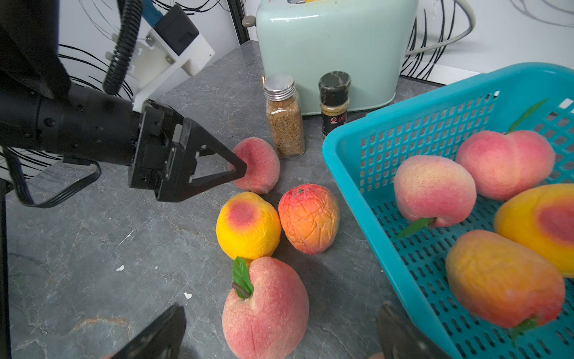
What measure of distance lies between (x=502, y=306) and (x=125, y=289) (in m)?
0.39

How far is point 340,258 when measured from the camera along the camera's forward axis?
239 mm

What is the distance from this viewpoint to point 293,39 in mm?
286

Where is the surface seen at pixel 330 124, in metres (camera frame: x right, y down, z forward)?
(0.072, -0.075, 0.296)

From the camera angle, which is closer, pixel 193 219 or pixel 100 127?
pixel 100 127

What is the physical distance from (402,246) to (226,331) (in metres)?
0.20

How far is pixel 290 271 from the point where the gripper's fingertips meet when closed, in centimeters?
10.1

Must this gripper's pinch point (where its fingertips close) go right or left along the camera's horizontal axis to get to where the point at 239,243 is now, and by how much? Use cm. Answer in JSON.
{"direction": "left", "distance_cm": 4.4}

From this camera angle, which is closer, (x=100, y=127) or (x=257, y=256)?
(x=100, y=127)

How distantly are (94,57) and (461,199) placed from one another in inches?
29.11

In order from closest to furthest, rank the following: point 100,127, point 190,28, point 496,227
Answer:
point 100,127 < point 190,28 < point 496,227

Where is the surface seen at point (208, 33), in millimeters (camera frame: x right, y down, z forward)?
(-230, -426, 631)

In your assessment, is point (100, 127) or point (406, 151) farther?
point (406, 151)

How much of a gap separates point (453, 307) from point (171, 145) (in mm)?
298

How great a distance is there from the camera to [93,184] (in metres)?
0.39

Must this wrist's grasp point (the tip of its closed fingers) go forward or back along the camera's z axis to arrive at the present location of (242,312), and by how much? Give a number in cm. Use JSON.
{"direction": "forward", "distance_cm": 7.1}

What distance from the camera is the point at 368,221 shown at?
0.15 metres

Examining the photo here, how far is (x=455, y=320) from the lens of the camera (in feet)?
0.62

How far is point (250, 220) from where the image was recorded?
0.692 feet

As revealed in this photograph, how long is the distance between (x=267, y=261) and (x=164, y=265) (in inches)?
6.66

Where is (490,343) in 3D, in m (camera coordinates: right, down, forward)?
(0.188, 0.138, 0.180)

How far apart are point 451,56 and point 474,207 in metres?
0.30

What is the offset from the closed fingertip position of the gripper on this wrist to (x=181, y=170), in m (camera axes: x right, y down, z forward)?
(-0.083, -0.057, 0.069)

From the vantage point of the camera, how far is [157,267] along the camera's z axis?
0.892 ft

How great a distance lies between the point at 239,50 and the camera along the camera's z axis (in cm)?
64.0

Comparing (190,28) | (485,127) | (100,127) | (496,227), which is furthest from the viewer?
(485,127)

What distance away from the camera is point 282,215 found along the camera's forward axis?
225 millimetres
